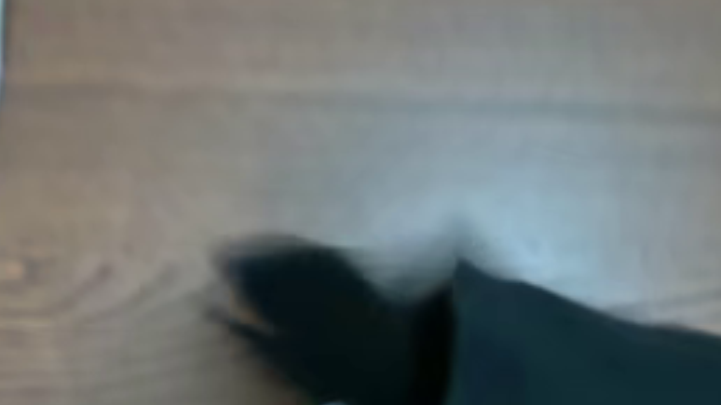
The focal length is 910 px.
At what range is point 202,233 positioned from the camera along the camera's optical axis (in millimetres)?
450

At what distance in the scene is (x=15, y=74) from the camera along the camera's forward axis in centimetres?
46.1

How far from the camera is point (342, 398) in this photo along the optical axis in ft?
1.428

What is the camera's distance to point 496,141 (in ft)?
1.536

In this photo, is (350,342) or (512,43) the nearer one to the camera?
(350,342)

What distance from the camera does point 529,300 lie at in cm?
44.2

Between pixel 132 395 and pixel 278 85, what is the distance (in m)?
0.168

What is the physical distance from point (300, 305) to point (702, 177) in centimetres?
22.0

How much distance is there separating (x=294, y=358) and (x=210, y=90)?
0.140 metres

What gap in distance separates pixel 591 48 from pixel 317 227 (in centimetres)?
17.3

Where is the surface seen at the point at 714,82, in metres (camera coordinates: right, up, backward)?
(0.189, 0.064, -0.482)

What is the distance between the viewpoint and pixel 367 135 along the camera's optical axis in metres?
0.465

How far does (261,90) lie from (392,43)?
2.82 inches

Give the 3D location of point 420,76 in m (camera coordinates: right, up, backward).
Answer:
(0.032, 0.063, -0.473)

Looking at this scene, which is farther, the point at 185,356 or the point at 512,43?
the point at 512,43

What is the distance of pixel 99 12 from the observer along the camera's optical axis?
0.471m

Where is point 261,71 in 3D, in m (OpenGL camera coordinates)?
(-0.049, 0.065, -0.469)

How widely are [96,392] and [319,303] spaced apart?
0.114m

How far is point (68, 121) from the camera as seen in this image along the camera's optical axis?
1.502ft

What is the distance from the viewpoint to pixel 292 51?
47.2 centimetres
